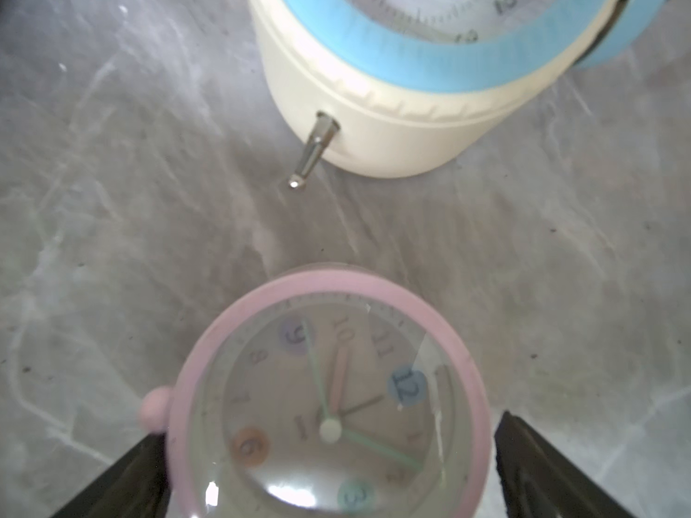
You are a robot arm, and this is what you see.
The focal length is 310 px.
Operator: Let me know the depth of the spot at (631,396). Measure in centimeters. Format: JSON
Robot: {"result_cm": 12.1}
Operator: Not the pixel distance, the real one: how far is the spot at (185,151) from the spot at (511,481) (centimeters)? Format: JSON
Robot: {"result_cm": 13.6}
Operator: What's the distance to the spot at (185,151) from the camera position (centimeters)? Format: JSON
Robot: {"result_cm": 10.9}
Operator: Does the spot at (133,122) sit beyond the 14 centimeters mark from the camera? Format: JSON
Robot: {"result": false}
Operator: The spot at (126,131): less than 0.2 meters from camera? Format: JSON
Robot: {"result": true}
